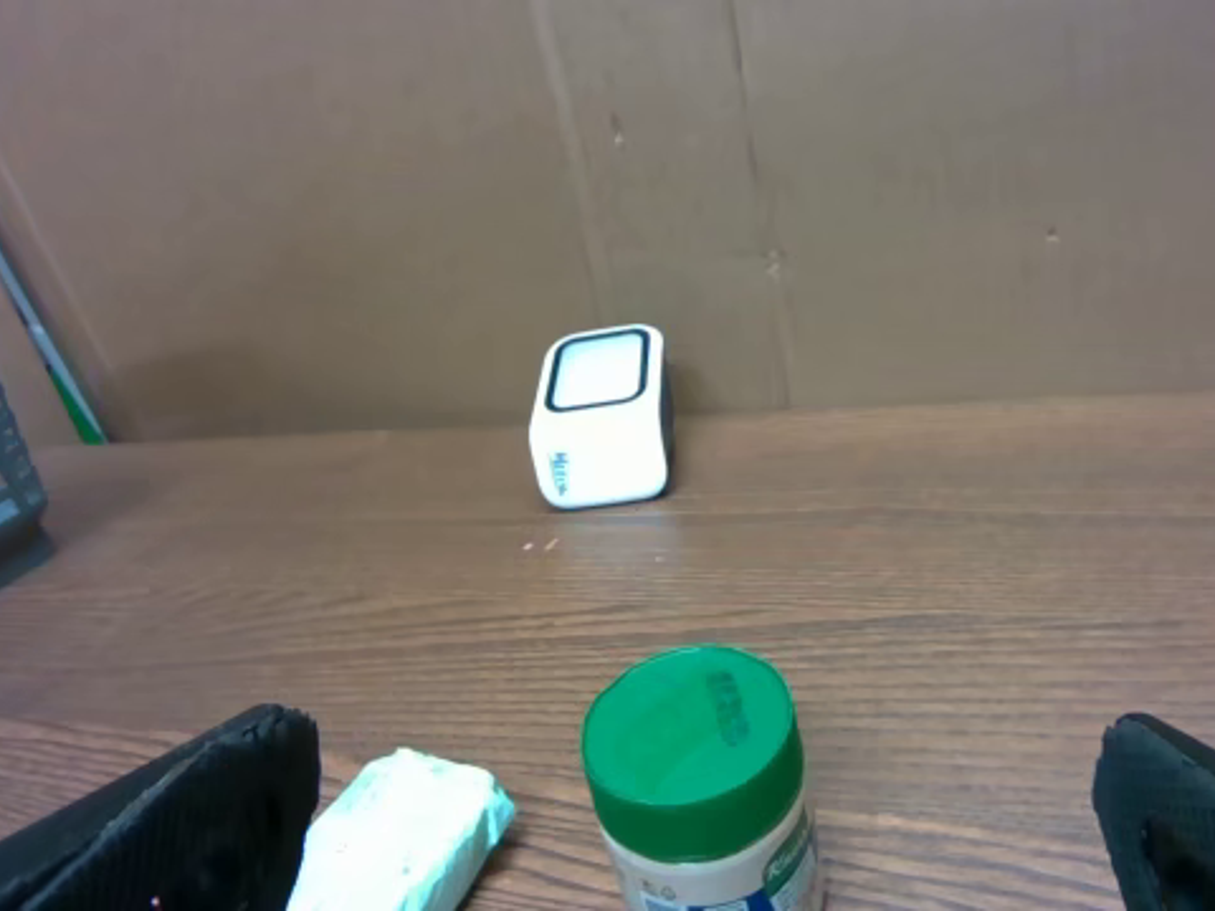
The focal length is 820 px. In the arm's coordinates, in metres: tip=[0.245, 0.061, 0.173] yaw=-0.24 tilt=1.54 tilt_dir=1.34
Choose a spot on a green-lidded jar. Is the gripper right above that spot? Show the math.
Green-lidded jar: at (692, 732)
Spot straight below the gripper: below the picture
Gap right in the picture ≈ -0.024 m
Gap up in the picture ≈ 0.110 m
Picture right, in the arm's axes = (cos(yaw), sin(yaw)) = (cos(-0.24), sin(-0.24)) = (0.971, -0.238)
Picture up, in the arm's axes = (-sin(yaw), cos(yaw)) = (0.238, 0.971)
Move = gap right × picture right + gap up × picture up = -0.024 × (0.971, -0.238) + 0.110 × (0.238, 0.971) = (0.003, 0.113) m
Target = tip + move = (0.245, 0.061) + (0.003, 0.113) = (0.248, 0.174) m
Length of the move = √(0.003² + 0.113²) = 0.113 m
Lined up (within 0.02 m)? 0.113 ≥ 0.02, so no
